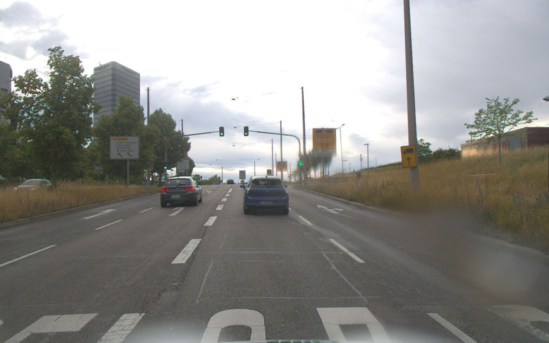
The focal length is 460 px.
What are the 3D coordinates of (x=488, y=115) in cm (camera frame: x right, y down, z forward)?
(1324, -322, 2922)

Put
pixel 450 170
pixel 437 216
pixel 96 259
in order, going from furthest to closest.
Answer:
pixel 450 170 → pixel 437 216 → pixel 96 259

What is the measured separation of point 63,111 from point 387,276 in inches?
954

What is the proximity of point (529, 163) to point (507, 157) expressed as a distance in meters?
5.30

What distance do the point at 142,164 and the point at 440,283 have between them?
3898cm

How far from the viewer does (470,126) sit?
30.1m

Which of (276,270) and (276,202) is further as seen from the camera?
(276,202)

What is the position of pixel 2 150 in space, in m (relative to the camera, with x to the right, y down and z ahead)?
(-34.03, -2.17, 56.83)

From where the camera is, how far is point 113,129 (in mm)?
41274

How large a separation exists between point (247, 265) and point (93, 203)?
62.8 feet

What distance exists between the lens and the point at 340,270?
738 centimetres

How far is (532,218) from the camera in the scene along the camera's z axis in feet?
34.5

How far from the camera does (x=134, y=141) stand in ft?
123

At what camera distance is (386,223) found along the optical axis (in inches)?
564

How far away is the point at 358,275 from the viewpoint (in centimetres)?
708

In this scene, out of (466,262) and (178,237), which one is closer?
(466,262)

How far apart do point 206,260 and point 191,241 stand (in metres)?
2.46

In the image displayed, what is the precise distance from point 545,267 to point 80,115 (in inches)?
968

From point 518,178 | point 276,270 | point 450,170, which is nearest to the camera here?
point 276,270

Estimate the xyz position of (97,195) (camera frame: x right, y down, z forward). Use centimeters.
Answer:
(-1035, 145, 2640)

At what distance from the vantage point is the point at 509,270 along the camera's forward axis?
7481 mm

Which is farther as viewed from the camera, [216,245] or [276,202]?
[276,202]

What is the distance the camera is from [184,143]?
2378 inches
